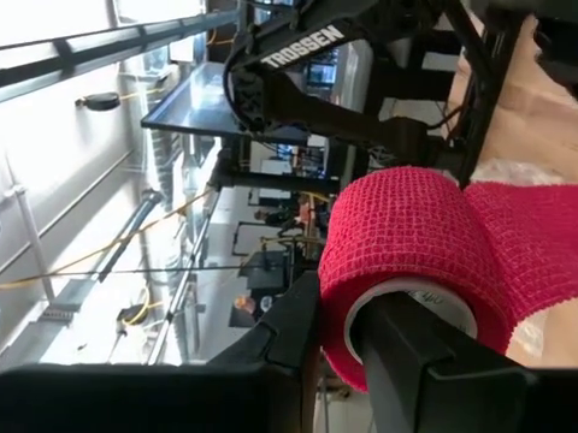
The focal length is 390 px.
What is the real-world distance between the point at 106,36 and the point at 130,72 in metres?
1.869

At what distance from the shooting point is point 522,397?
0.122ft

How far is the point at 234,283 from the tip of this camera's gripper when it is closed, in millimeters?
5240

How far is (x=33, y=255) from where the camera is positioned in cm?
324.8

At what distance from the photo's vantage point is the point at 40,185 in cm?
323.1

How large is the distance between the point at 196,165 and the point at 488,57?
17.308 feet

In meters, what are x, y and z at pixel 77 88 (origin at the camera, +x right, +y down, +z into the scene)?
(-1.908, -1.160, 3.595)

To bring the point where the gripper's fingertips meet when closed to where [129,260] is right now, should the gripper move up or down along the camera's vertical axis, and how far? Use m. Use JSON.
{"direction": "down", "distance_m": 0.490}

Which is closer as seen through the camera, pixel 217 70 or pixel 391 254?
pixel 391 254

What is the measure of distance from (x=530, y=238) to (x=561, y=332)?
0.408 meters

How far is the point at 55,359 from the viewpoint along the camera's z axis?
306.9 cm

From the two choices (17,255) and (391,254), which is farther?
(17,255)

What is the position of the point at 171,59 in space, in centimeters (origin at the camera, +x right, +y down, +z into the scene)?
(-147.9, -198.7, 499.4)

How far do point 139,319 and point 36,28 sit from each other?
3.028m

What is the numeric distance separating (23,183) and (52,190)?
35.9cm

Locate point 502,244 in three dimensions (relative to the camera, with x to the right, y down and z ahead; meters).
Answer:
(0.058, 0.008, 0.103)

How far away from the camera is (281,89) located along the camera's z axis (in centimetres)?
47.8

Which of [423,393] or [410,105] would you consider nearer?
[423,393]

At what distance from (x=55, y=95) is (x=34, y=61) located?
161.6cm

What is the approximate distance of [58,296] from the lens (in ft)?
11.232

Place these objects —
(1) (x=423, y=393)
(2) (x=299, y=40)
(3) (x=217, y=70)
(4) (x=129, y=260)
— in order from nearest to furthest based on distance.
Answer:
(1) (x=423, y=393), (2) (x=299, y=40), (3) (x=217, y=70), (4) (x=129, y=260)

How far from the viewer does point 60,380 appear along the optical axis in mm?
34

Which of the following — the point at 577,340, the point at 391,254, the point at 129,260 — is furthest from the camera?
the point at 129,260

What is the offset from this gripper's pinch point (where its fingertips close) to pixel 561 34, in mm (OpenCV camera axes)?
(119, -110, 76)

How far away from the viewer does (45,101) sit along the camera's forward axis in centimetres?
318.9

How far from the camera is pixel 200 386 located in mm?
34

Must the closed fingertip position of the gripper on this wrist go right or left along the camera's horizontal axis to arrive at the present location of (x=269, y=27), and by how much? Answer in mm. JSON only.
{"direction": "left", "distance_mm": 34}
